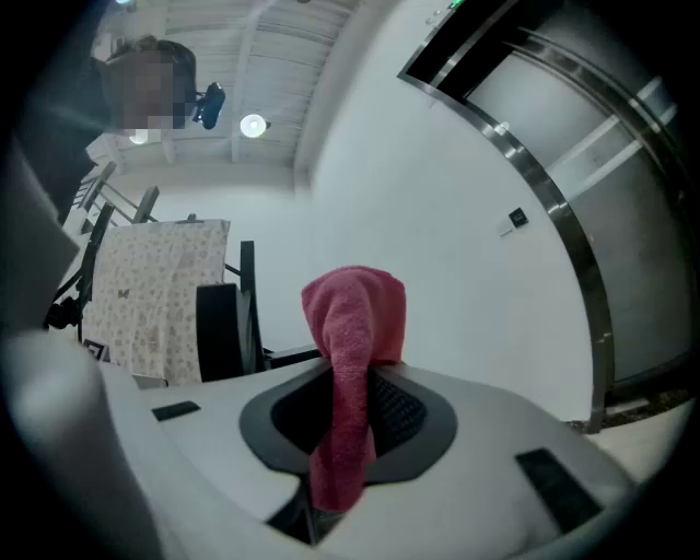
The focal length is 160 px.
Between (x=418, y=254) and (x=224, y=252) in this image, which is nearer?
(x=224, y=252)

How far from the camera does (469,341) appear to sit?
2.917 feet

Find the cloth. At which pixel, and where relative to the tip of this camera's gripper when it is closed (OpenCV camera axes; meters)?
(353, 318), offset (0.009, -0.026, -0.011)

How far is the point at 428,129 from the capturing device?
3.186 feet

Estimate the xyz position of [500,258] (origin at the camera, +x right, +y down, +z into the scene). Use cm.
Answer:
(85.3, -8.3, 73.5)

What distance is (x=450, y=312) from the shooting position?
3.331 ft

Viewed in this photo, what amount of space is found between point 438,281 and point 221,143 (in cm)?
474.0

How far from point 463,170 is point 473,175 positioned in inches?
3.27

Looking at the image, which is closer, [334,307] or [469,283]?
[334,307]

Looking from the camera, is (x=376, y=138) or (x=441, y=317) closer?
(x=441, y=317)

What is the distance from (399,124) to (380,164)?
443 mm

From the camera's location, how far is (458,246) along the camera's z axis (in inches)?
37.39

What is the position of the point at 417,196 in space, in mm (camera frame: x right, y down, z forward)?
(529, -608, 1170)

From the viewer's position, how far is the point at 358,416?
77 millimetres

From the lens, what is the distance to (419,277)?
4.009ft

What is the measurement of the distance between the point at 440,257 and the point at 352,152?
5.737ft

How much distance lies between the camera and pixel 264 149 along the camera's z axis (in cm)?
300.1

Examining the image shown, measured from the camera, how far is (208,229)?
70.8cm
